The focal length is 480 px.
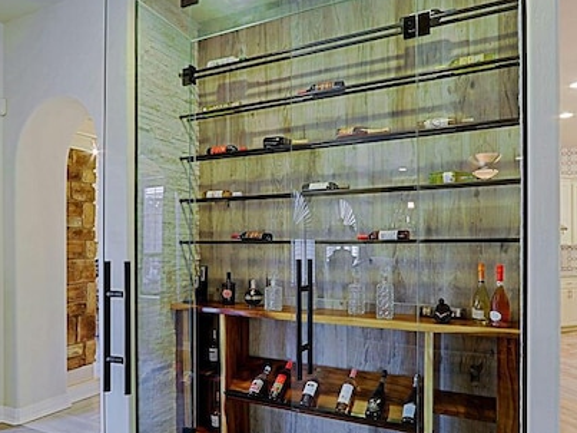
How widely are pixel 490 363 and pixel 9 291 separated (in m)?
3.55

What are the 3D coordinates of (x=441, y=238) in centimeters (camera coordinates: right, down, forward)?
(86, 13, 262)

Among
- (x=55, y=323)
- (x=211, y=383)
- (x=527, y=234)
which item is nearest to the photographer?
(x=527, y=234)

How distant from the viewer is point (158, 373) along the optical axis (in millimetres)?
3024

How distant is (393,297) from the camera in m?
2.78

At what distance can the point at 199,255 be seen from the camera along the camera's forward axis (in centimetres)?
349

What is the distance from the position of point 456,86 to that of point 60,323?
3617mm

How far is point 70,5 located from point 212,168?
1552 millimetres

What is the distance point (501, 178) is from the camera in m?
2.41

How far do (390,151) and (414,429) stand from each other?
1.59 metres

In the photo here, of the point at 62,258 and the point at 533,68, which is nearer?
the point at 533,68

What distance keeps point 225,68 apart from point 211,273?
1444 millimetres

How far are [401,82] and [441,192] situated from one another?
2.29 feet

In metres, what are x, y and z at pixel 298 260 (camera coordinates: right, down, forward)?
(0.07, 0.28, 2.97)

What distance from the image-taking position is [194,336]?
10.3 feet

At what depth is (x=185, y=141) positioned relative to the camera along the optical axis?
3428 millimetres

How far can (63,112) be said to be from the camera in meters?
3.98

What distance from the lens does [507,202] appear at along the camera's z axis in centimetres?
241

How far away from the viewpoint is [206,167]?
139 inches

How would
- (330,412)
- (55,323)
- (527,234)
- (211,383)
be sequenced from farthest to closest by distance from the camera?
(55,323), (211,383), (330,412), (527,234)

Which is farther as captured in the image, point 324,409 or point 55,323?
point 55,323

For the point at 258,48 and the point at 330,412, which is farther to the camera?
the point at 258,48

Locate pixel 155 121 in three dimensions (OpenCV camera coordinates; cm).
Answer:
(-88, -63, 327)
